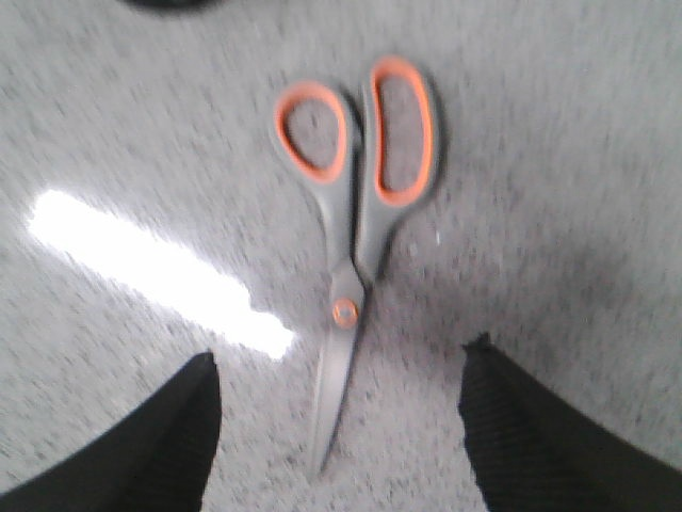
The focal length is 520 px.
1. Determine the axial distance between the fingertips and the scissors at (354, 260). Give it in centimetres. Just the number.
11.6
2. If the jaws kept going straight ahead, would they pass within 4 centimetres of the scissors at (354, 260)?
Yes.
